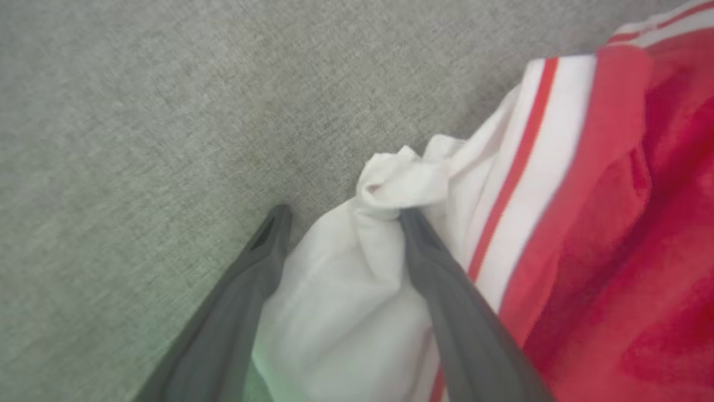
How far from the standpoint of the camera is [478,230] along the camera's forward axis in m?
0.087

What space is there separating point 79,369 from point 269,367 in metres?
0.062

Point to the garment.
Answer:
(602, 251)

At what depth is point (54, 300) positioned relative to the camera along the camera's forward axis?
8.2 centimetres

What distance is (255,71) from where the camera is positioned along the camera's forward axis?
0.306 feet

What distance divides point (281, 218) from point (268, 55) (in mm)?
57

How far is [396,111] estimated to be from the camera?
98 mm

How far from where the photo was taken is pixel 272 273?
0.259ft

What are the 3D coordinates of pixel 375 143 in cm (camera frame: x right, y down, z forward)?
(0.7, -1.7, 9.6)

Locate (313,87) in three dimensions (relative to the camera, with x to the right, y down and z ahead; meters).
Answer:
(-0.014, -0.037, 0.095)

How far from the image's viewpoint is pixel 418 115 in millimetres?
99

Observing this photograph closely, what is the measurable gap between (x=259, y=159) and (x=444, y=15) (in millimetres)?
88

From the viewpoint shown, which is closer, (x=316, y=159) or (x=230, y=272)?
(x=230, y=272)

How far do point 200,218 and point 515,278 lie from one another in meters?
0.102

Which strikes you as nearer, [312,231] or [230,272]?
[230,272]

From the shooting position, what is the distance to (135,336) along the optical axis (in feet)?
0.275

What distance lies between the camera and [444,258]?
0.075 meters
